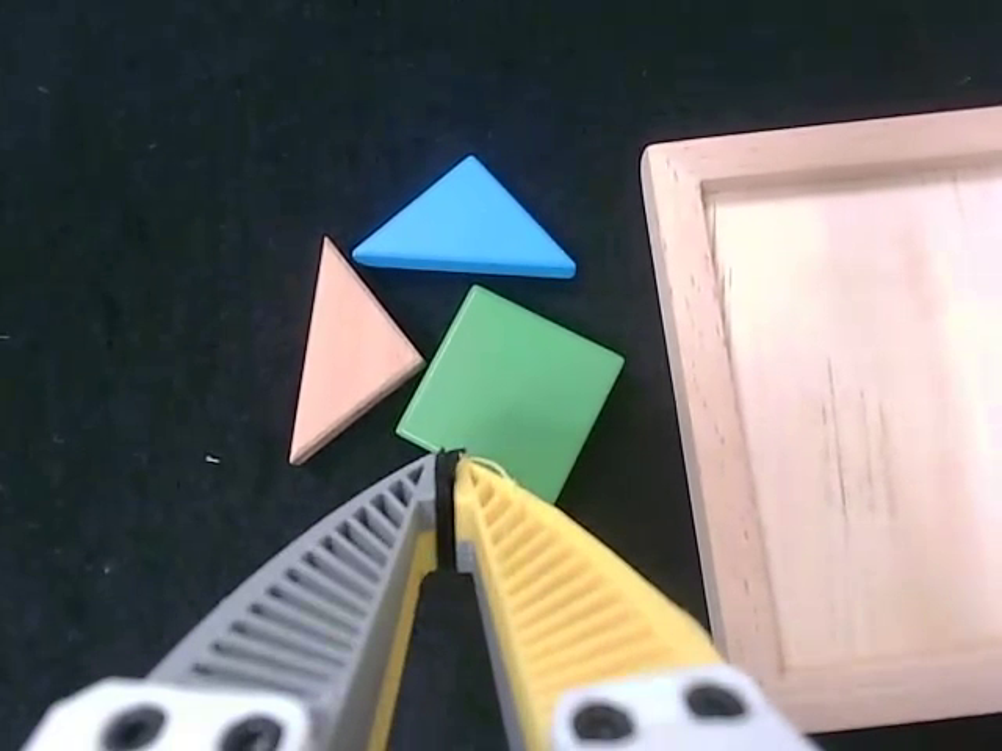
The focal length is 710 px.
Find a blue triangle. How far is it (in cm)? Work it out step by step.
Position in the image: (465, 227)
Opposite edges: (463, 273), (470, 156)
Size in pixels = sqrt((470 - 463)^2 + (273 - 156)^2) = 117 px
Actual size ≈ 2.5 cm
Depth = focal length * actual size / size in pixels = 710 * 2.5 / 117 = 15.2 cm
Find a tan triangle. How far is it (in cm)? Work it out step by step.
Position in the image: (346, 352)
Opposite edges: (306, 350), (420, 368)
Size in pixels = sqrt((420 - 306)^2 + (368 - 350)^2) = 115 px
Actual size ≈ 2.4 cm
Depth = focal length * actual size / size in pixels = 710 * 2.4 / 115 = 14.8 cm
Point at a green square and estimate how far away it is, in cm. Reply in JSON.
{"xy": [515, 393], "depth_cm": 14.3}
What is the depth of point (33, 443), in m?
0.15
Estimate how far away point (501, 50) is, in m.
0.16
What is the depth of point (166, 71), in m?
0.17
